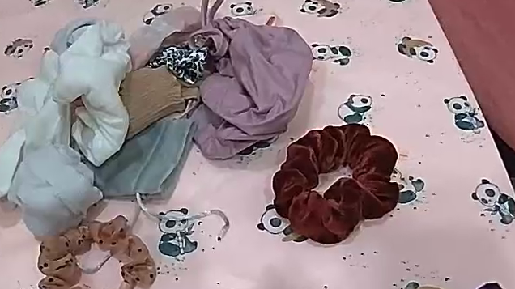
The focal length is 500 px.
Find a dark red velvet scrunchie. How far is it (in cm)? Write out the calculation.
Pixel: (363, 197)
Endpoints: (279, 214), (393, 145)
Size in pixels = √((393 − 279)² + (214 − 145)²) = 133 px
True size ≈ 8.6 cm
Depth = focal length × true size / size in pixels = 500 × 8.6 / 133 = 32.3 cm
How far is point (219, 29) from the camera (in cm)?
37.5
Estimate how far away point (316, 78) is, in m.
0.392
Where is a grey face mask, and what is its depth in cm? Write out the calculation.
Pixel: (147, 163)
Endpoints: (104, 194), (191, 139)
Size in pixels = √((191 − 104)² + (194 − 139)²) = 103 px
True size ≈ 7.2 cm
Depth = focal length × true size / size in pixels = 500 × 7.2 / 103 = 35.0 cm
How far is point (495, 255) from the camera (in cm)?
28.2
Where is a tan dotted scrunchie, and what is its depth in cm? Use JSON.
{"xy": [57, 255], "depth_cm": 29.2}
